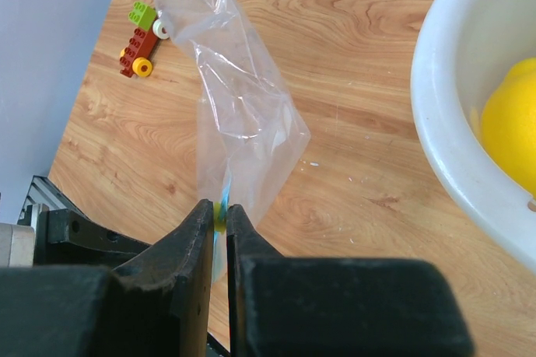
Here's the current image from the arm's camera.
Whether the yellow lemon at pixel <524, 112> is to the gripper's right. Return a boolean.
true
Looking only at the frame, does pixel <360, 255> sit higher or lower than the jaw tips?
lower
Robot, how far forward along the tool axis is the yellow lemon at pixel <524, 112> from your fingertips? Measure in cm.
4.9
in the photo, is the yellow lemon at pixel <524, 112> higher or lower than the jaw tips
higher
